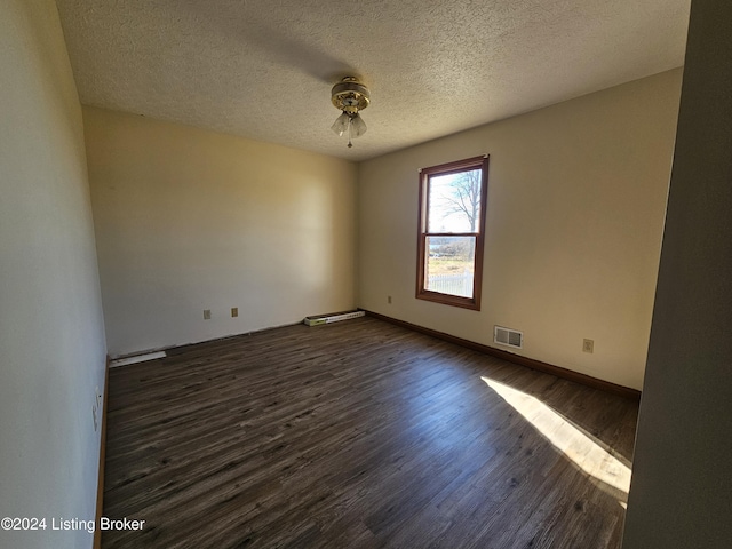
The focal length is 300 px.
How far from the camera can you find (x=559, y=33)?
1719 mm

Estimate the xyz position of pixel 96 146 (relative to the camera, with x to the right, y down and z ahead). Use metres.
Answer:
(-2.53, -1.20, 2.77)

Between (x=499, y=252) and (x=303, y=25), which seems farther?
(x=499, y=252)

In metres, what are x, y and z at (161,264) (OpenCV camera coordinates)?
(-2.21, -0.11, 3.19)

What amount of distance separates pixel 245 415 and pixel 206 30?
8.06ft

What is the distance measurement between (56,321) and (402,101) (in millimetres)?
2662

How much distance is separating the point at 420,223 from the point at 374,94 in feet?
5.88

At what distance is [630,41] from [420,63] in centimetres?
125

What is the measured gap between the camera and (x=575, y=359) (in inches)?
104

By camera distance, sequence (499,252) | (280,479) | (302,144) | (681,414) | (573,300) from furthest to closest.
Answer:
(302,144) → (499,252) → (573,300) → (280,479) → (681,414)

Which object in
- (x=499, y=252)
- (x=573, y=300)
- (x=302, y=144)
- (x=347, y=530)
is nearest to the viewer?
(x=347, y=530)

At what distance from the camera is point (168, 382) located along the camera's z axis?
256cm

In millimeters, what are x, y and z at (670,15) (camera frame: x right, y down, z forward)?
(1627, -1382, 1575)

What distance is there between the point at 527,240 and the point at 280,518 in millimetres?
2890

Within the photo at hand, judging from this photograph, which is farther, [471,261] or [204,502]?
[471,261]

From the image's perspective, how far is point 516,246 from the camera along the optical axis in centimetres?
297

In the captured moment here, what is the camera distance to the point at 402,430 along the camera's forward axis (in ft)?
6.42

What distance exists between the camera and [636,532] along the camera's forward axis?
770 millimetres

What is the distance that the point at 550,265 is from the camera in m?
2.75

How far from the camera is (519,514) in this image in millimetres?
1372

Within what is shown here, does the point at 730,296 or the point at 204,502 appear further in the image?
the point at 204,502

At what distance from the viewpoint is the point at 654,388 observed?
763 mm

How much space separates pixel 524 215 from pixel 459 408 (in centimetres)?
193
